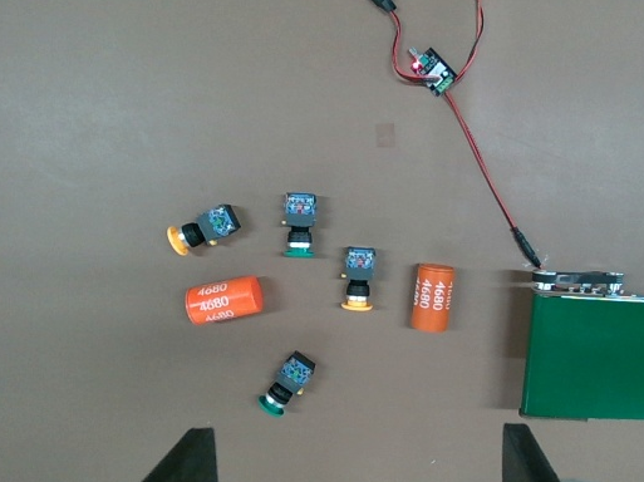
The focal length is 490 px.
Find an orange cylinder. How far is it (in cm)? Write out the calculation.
Pixel: (234, 298)
Edges: (185, 308), (262, 292)
Size in pixels = sqrt((262 - 185)^2 + (308 - 292)^2) = 79 px
Actual size: about 9.0 cm
Distance from the camera = focal length * actual size / size in pixels = 490 * 9.0 / 79 = 55.8 cm
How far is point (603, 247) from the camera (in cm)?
63.4
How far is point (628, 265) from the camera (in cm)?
63.8
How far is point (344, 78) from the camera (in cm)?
59.3
